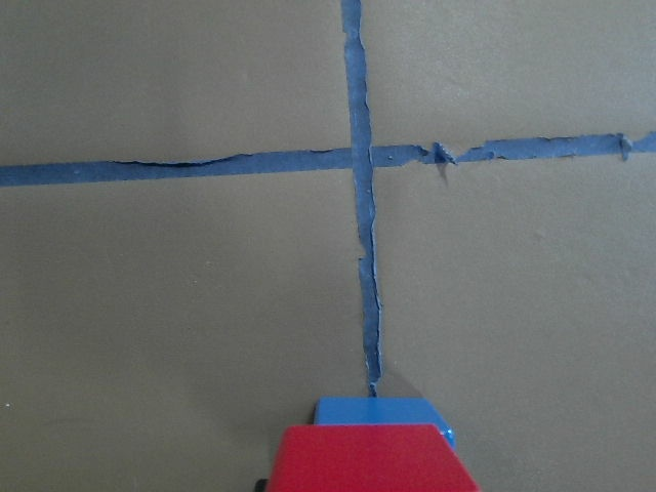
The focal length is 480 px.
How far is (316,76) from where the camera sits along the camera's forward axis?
232mm

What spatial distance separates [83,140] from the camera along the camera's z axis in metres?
0.229

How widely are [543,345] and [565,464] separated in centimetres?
5.5

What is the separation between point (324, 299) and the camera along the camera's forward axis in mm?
224

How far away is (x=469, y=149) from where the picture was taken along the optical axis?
23.0cm

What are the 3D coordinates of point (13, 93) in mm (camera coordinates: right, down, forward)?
(-153, -76, 231)

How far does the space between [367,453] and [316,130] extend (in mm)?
149

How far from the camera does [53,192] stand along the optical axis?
0.746 ft

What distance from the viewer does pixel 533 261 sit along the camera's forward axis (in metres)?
0.225

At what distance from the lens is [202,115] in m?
0.231

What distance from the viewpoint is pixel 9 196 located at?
227mm

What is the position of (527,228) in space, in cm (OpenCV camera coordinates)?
(9.4, -1.0, 22.7)

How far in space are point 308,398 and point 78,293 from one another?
0.118 metres

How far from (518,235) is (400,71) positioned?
97mm

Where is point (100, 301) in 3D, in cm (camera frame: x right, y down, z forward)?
(-10.7, 2.5, 22.3)

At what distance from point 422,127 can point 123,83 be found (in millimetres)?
147

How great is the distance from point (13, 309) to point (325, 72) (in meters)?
0.186

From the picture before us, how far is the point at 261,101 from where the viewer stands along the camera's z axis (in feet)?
0.758
